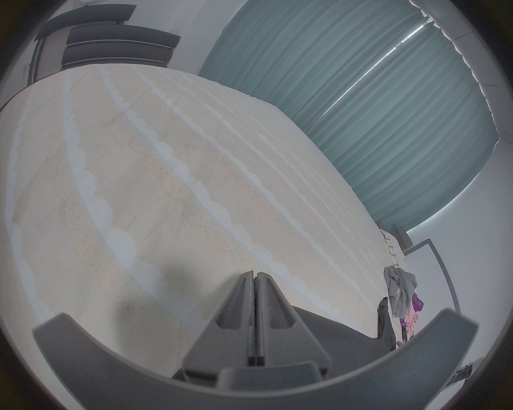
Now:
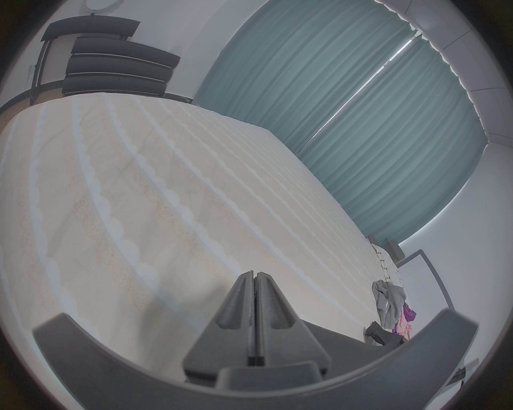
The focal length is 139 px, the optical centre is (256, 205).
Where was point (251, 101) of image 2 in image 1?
[256, 78]
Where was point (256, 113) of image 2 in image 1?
[262, 90]
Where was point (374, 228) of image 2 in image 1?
[383, 213]
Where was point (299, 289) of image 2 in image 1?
[320, 269]
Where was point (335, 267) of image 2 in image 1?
[352, 248]
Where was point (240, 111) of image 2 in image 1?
[245, 89]
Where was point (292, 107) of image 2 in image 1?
[300, 84]
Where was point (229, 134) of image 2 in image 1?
[234, 102]
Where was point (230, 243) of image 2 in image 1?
[238, 208]
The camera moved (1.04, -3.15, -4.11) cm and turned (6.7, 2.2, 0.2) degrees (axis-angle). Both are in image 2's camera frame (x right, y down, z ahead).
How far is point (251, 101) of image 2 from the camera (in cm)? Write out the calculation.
In image 1: (256, 78)
Lens distortion: too large to triangulate
Depth by eye ≈ 140.8 cm
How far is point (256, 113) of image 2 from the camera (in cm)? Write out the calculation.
In image 1: (262, 90)
Lens distortion: too large to triangulate
Depth by eye ≈ 144.3 cm
